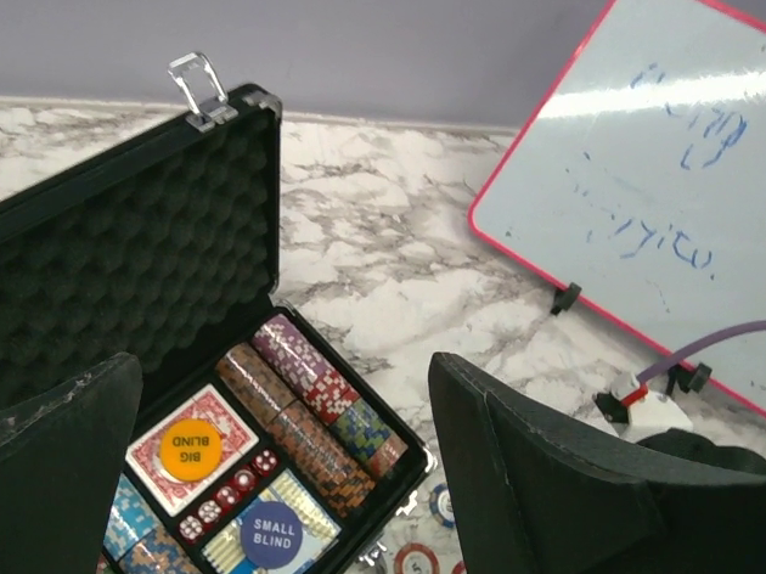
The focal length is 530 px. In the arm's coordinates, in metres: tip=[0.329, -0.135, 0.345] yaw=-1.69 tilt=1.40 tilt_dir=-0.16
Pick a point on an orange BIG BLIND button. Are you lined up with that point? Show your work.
Orange BIG BLIND button: at (193, 440)
Going straight down, the gripper lands at: (217, 515)
Gap right in the picture: about -0.024 m
Gap up in the picture: about 0.055 m
Picture right, in the arm's axes = (cos(yaw), sin(yaw)) = (cos(-1.69), sin(-1.69)) = (-0.119, -0.993)
Picture up, in the arm's axes = (-sin(yaw), cos(yaw)) = (0.993, -0.119)
Move = gap right * picture right + gap up * picture up = -0.024 * (-0.119, -0.993) + 0.055 * (0.993, -0.119) = (0.057, 0.017) m
Goal = tip + move = (0.329, -0.135) + (0.057, 0.017) = (0.386, -0.118) m
Length of the move = sqrt(0.057^2 + 0.017^2) = 0.059 m
Lined up (within 0.02 m)? 0.059 >= 0.02, so no
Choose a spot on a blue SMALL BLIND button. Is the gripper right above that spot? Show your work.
Blue SMALL BLIND button: at (270, 533)
Going straight down, the gripper lands at: (217, 515)
Gap right in the picture: about 0.040 m
Gap up in the picture: about -0.013 m
Picture right, in the arm's axes = (cos(yaw), sin(yaw)) = (cos(-1.69), sin(-1.69)) = (-0.119, -0.993)
Picture up, in the arm's axes = (-sin(yaw), cos(yaw)) = (0.993, -0.119)
Move = gap right * picture right + gap up * picture up = 0.040 * (-0.119, -0.993) + (-0.013) * (0.993, -0.119) = (-0.018, -0.038) m
Goal = tip + move = (0.329, -0.135) + (-0.018, -0.038) = (0.311, -0.173) m
Length of the move = sqrt((-0.018)^2 + (-0.038)^2) = 0.042 m
Lined up (within 0.02 m)? 0.042 >= 0.02, so no
